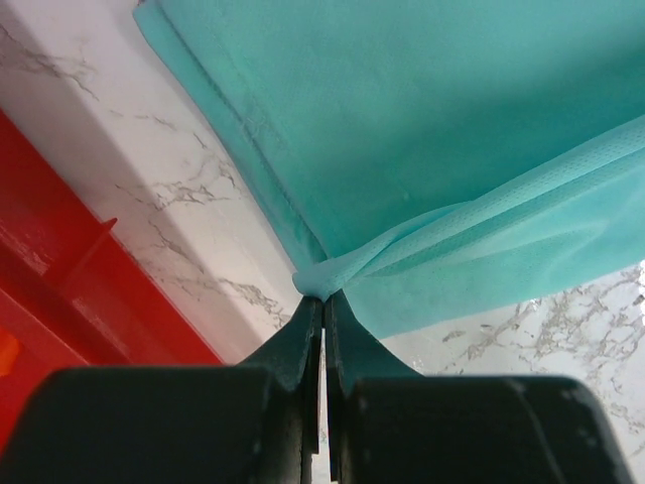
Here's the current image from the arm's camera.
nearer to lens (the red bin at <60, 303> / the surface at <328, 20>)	red bin at <60, 303>
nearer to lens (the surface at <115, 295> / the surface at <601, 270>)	surface at <115, 295>
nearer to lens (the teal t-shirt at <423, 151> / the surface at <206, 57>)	surface at <206, 57>
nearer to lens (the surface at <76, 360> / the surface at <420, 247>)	surface at <76, 360>
